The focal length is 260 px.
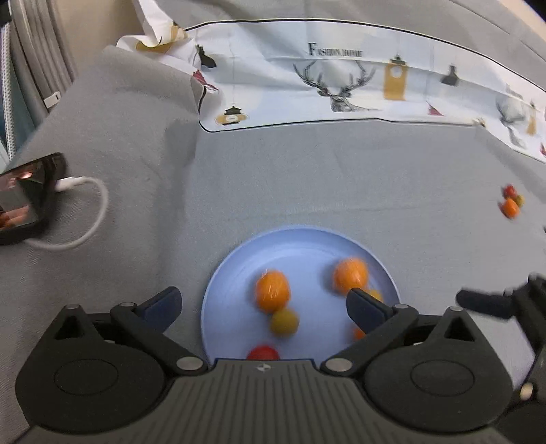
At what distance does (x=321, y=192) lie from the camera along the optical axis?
353mm

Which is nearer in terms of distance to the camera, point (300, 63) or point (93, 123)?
point (93, 123)

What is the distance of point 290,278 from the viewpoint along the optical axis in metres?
0.268

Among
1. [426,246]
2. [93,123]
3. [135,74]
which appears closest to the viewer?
[93,123]

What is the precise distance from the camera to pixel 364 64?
1.499 ft

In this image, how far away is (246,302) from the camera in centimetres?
25.0

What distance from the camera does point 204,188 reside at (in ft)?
1.147

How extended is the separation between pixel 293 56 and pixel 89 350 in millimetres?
572

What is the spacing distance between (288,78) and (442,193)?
0.390 meters

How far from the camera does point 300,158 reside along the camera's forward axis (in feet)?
1.293

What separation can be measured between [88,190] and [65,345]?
156mm

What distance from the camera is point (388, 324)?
0.259ft

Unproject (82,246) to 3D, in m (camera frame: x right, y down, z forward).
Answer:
(-0.140, 0.014, 0.156)

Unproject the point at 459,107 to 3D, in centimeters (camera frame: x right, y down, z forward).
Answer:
(53.5, -33.3, 49.0)

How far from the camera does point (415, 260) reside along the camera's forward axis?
286 millimetres

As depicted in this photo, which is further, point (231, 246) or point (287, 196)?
point (287, 196)

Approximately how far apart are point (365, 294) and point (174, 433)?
113 millimetres

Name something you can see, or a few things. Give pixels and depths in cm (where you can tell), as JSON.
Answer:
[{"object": "light blue plate", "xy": [239, 260], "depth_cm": 26.5}, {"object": "red fruit", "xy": [262, 352], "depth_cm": 20.4}, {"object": "phone", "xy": [24, 197]}, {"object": "white cable", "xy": [104, 200]}, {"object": "yellow fruit", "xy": [284, 321], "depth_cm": 22.2}]
